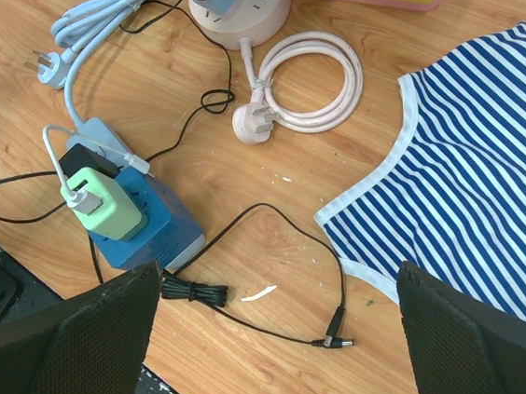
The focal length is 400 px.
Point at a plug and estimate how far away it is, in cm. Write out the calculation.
Position in the image: (255, 117)
Edge pixels: (244, 141), (261, 102)
Size in the image = √((261 − 244)² + (141 − 102)²) = 43 px
True size ≈ 4.0 cm
Distance from the camera = focal length × true size / size in the image = 400 × 4.0 / 43 = 37.2 cm
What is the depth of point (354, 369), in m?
0.325
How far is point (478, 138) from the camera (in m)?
0.340
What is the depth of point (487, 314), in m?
0.094
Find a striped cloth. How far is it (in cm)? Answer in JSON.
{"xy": [523, 195], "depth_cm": 30.9}
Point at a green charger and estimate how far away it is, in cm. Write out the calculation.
Position in the image: (115, 221)
Edge pixels: (76, 173), (128, 239)
Size in the image = √((128 − 76)² + (239 − 173)²) = 84 px
True size ≈ 5.5 cm
Distance from the camera = focal length × true size / size in the image = 400 × 5.5 / 84 = 26.2 cm
